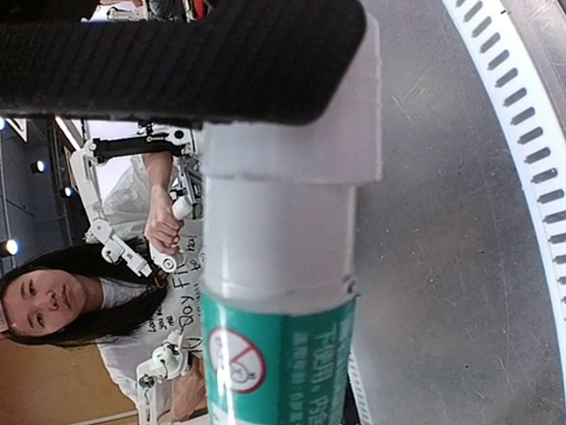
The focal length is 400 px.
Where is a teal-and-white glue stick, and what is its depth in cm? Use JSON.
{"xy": [280, 183], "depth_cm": 4.6}
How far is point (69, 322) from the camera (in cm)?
84.2
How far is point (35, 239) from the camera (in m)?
4.69
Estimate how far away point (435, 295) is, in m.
0.29
